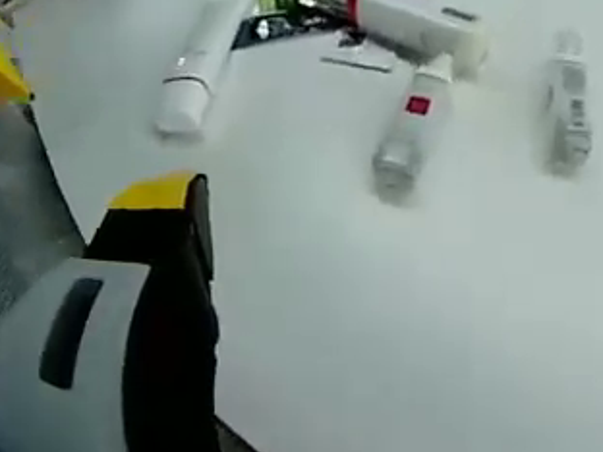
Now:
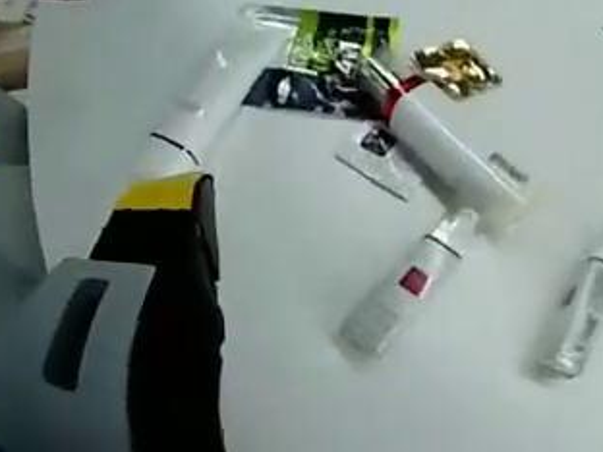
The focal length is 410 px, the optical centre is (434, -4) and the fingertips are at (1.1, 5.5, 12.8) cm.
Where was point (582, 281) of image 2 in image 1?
[555, 80]
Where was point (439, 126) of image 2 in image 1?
[397, 5]
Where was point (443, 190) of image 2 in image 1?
[414, 55]
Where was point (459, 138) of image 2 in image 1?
[414, 7]
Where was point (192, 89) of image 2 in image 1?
[189, 45]
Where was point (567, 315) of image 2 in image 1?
[554, 108]
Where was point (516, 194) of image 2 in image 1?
[473, 29]
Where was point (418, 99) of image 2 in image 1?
out of view
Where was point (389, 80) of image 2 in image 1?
out of view
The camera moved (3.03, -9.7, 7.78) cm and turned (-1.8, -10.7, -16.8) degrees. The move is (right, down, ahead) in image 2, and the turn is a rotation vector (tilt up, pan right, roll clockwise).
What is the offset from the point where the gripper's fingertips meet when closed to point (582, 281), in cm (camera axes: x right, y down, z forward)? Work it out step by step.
Match in image 1: (555, 80)
Lens distortion: too large to triangulate
Estimated depth ≈ 20.4 cm
Right of the camera ≈ 9.5 cm
Down from the camera ≈ 18.4 cm
Offset = (right, down, depth) - fingertips = (9.5, 18.4, 20.4) - (1.1, 5.5, 12.8) = (8.4, 12.9, 7.6) cm
Is that point where the fingertips would close? no
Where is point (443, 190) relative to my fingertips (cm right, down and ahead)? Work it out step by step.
Match in image 1: (414, 55)
Lens distortion: too large to triangulate
Estimated depth ≈ 27.4 cm
Right of the camera ≈ 0.6 cm
Down from the camera ≈ 14.1 cm
Offset = (right, down, depth) - fingertips = (0.6, 14.1, 27.4) - (1.1, 5.5, 12.8) = (-0.5, 8.6, 14.6) cm
Is that point where the fingertips would close? no
